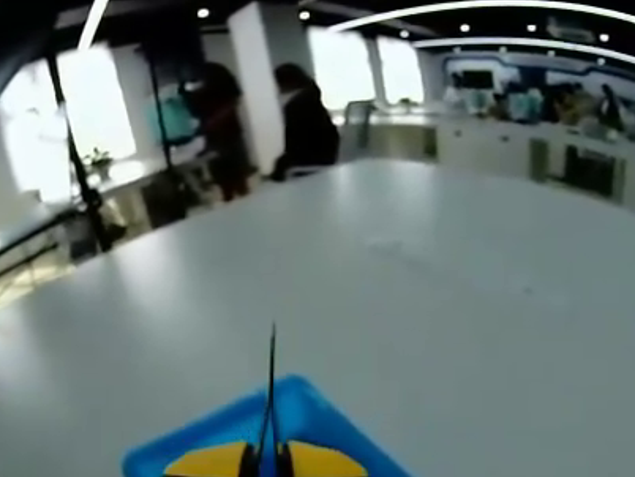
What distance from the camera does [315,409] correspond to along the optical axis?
169mm

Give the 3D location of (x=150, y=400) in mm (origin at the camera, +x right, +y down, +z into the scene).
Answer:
(-143, 141, 241)

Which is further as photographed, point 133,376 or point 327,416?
point 133,376

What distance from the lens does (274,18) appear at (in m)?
3.278

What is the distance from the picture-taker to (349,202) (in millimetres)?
699

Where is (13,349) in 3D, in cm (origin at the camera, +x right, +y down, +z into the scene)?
(-42.2, 14.6, 30.5)

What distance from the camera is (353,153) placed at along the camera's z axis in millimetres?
1822

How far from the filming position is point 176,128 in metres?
1.701

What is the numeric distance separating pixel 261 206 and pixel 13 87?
397.3 centimetres

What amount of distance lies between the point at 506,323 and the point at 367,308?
6.00 inches

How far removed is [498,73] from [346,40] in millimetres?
2445

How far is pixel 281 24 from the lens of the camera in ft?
11.049

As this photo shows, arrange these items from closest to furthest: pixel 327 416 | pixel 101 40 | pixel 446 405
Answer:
1. pixel 327 416
2. pixel 446 405
3. pixel 101 40

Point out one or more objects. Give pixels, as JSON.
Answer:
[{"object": "tweezers", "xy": [272, 376]}]

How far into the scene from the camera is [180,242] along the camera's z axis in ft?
1.982

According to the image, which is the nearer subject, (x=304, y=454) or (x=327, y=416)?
(x=304, y=454)

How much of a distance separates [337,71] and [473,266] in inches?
195.88

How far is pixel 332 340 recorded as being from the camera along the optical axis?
30.7 cm
